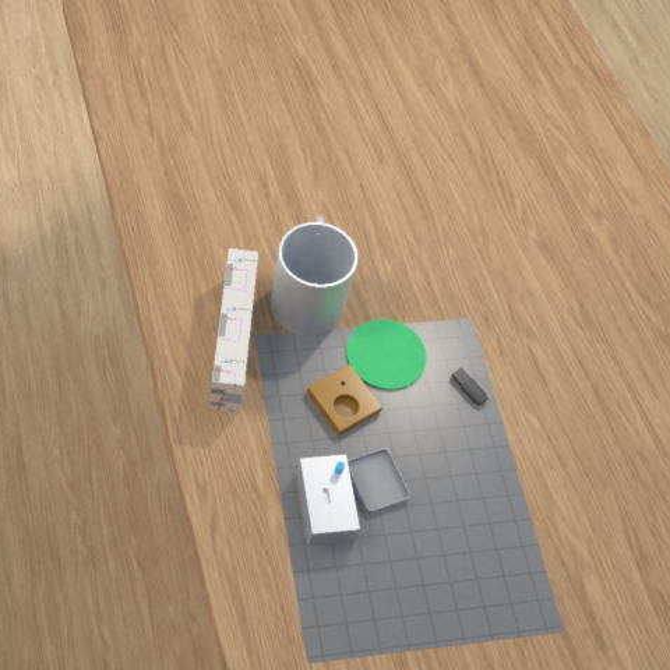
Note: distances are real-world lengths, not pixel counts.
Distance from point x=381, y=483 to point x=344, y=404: 105 millimetres
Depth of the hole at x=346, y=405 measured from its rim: 12 millimetres
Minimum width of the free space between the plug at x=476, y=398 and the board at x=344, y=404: 101 millimetres
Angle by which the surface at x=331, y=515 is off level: 0°
